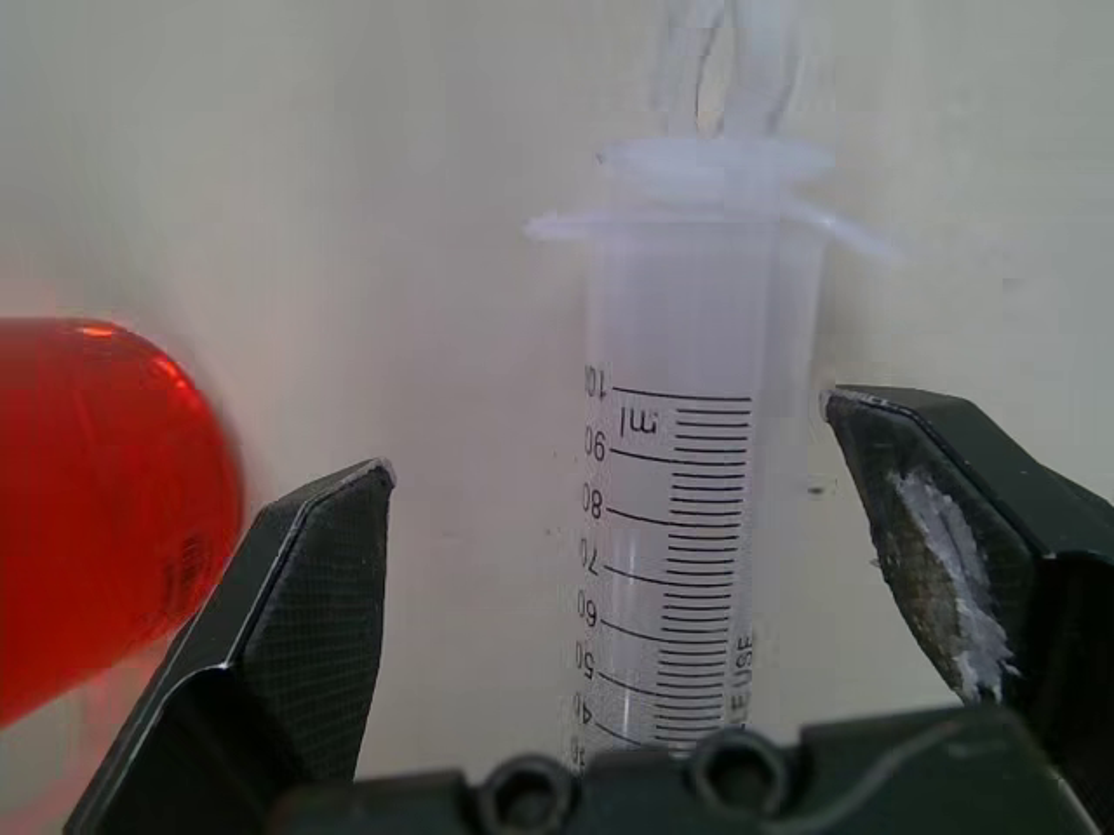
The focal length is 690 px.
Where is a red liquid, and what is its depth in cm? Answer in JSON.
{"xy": [157, 512], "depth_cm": 14.1}
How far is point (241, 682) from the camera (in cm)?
6.0
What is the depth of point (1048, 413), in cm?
10.7
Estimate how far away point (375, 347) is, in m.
0.132
